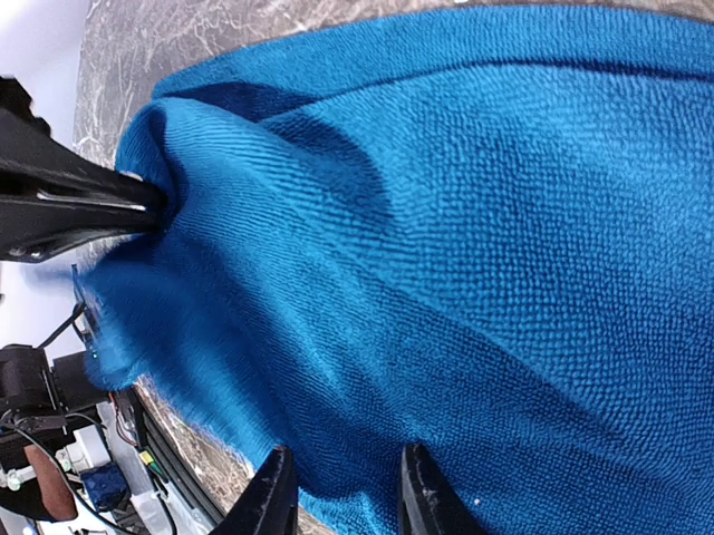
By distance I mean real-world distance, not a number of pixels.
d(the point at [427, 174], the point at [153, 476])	44 cm
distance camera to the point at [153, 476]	35 cm
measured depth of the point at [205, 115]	10 cm
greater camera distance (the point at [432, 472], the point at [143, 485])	The point at [143, 485]
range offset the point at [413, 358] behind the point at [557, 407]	2 cm
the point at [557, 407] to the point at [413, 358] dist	3 cm
